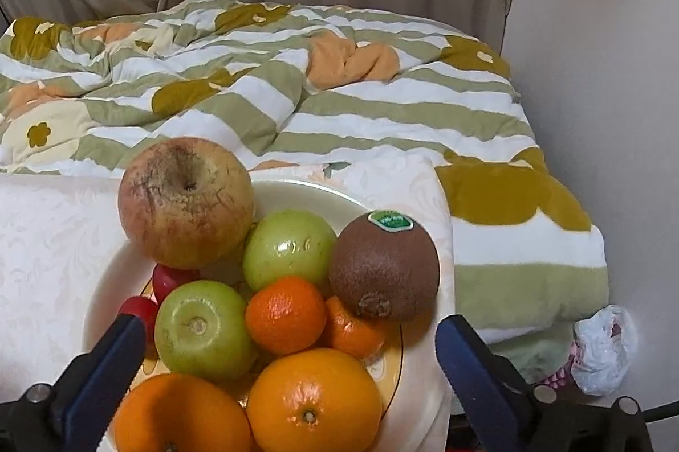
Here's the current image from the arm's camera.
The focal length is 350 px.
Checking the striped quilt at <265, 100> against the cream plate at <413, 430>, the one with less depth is the cream plate.
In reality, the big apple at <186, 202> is 7 cm wide.
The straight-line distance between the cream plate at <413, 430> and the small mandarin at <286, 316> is 8 cm.
